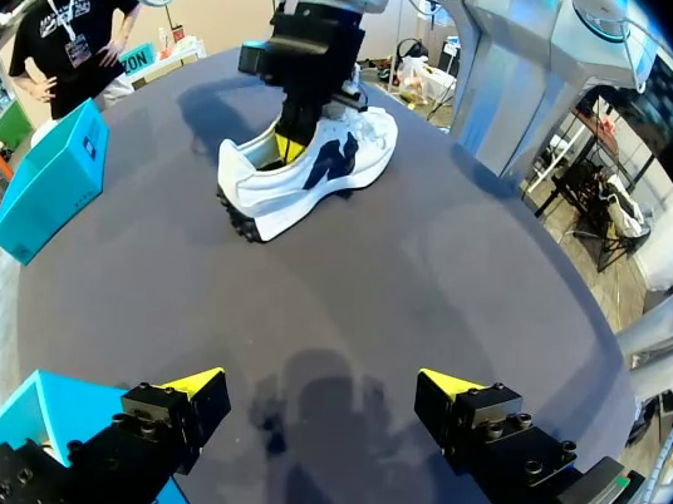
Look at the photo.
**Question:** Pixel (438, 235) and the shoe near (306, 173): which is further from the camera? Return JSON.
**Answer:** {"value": "pixel (438, 235)"}

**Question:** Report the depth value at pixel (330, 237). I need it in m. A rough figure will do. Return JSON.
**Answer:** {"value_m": 0.32}

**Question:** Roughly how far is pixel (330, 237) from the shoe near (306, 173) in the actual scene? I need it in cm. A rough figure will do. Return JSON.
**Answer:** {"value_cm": 8}

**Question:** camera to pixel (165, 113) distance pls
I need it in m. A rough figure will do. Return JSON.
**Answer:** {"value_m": 0.51}

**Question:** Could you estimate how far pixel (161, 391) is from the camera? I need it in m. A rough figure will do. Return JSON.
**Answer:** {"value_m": 0.06}

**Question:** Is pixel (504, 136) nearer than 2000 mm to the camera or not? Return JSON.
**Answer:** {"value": true}

